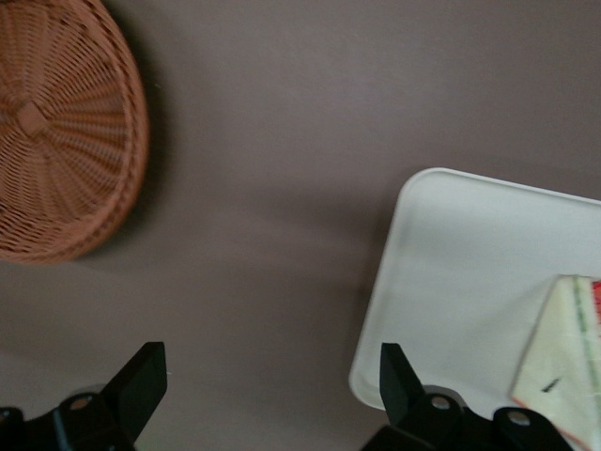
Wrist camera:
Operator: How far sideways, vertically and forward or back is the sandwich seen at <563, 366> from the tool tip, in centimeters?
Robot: right 26; down 10; forward 16
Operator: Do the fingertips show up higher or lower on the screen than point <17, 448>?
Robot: higher
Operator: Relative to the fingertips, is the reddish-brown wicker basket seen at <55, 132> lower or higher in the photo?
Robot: higher
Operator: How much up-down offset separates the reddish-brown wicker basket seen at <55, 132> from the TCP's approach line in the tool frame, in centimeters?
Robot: up 12
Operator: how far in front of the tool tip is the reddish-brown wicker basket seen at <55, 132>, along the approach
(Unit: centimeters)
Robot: 24
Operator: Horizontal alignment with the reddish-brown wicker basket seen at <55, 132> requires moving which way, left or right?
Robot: left
